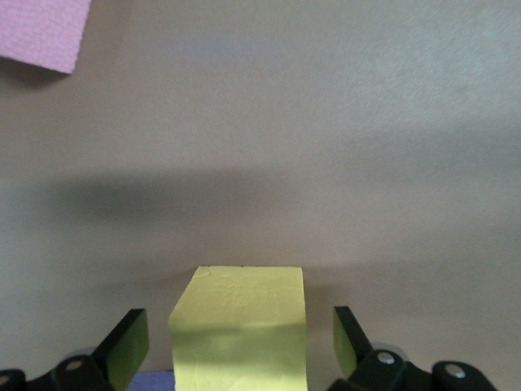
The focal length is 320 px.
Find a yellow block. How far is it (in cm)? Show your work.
Pixel: (238, 319)
Opposite edges: (169, 328), (305, 328)
Apparent size = 305 - 169 = 136 px
Real size ≈ 5.9 cm
Depth = focal length × real size / apparent size = 320 × 5.9 / 136 = 13.9 cm
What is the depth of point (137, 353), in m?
0.14
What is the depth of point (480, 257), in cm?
17.9
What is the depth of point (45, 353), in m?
0.22
